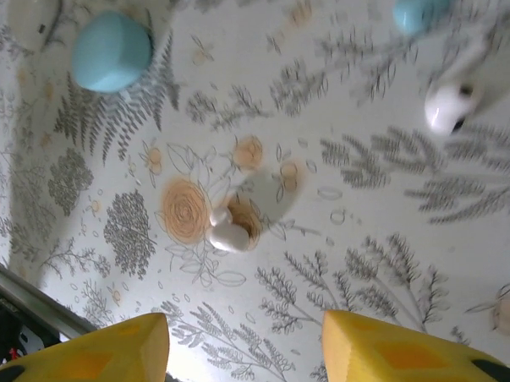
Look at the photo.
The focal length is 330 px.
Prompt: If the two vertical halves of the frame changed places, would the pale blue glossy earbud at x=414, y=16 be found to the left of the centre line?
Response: yes

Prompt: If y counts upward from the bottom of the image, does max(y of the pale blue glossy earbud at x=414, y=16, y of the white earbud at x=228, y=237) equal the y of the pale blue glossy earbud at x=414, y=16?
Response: yes

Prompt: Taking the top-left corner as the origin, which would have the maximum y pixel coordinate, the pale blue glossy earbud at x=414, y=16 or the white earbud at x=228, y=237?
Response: the white earbud

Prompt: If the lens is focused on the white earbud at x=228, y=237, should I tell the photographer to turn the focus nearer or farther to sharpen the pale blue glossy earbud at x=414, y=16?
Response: nearer

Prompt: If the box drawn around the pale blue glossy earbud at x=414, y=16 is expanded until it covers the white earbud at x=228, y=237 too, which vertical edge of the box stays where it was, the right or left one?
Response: right

